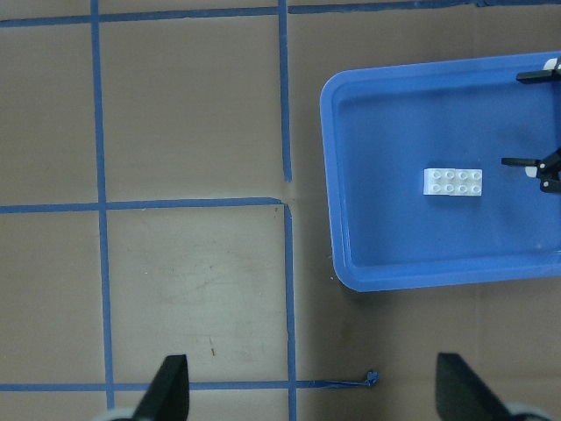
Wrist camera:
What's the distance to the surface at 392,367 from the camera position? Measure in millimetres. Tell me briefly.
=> Close to 525 millimetres.
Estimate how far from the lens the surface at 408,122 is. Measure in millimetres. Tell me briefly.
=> Around 511 millimetres.
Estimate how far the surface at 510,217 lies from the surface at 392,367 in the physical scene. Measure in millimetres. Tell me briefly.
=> About 244 millimetres.
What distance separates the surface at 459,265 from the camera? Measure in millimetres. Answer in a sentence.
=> The depth is 507 millimetres.
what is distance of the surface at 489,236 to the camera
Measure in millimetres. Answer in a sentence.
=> The camera is 515 millimetres from the surface at 489,236.
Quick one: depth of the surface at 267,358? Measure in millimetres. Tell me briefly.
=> Approximately 530 millimetres.
